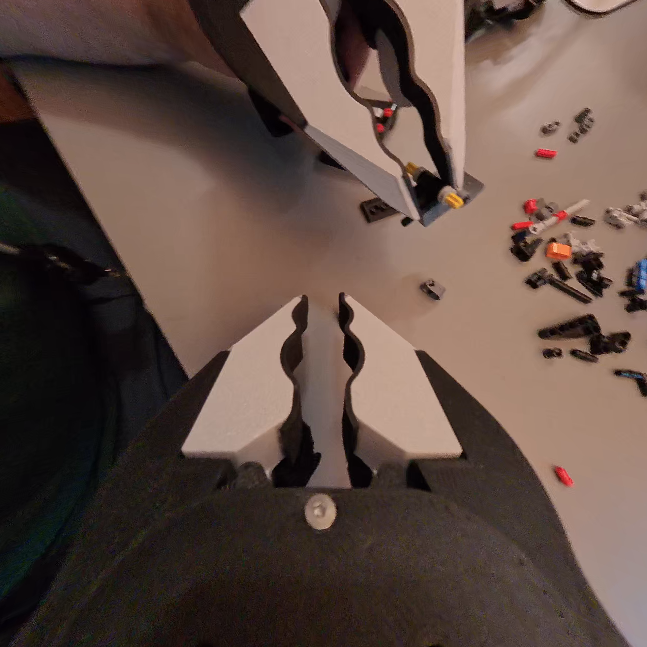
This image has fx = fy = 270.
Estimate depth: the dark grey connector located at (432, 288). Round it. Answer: Roughly 0.18 meters.
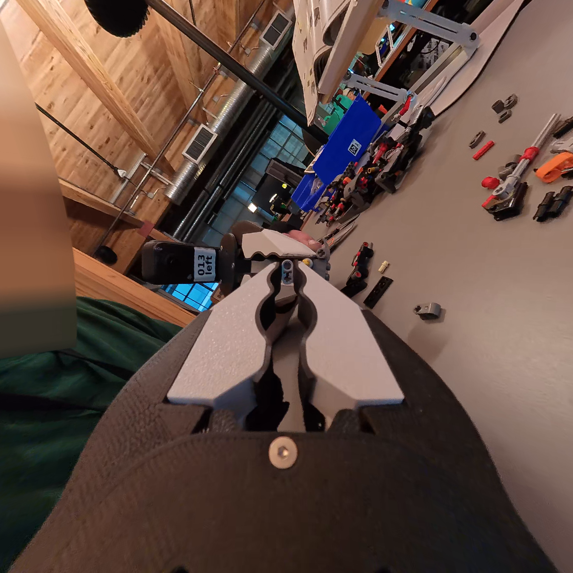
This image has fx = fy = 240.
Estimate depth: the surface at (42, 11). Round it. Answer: Roughly 1.85 meters.
